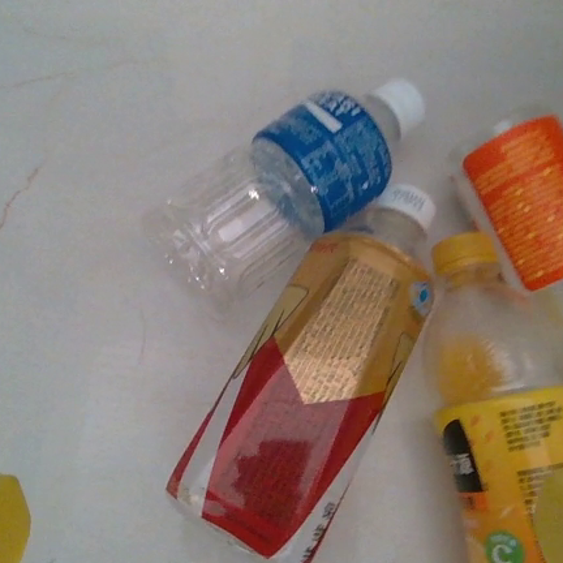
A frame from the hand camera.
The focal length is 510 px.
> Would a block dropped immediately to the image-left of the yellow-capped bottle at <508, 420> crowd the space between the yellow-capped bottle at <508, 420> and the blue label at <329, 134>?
Yes.
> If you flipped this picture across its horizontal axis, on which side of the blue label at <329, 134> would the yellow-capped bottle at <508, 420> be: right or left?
Right.
